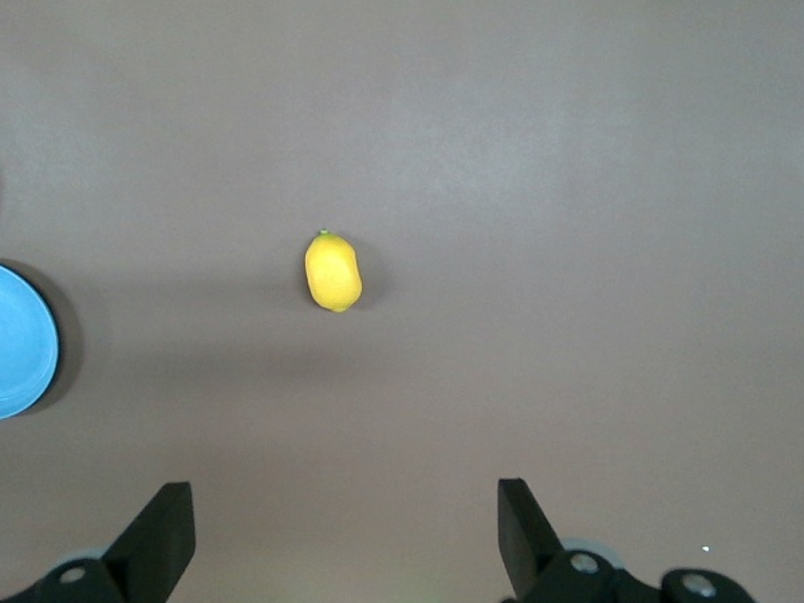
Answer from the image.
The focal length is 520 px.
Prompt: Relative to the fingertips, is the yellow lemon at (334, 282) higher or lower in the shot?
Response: higher

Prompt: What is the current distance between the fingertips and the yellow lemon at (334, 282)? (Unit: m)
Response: 0.398 m

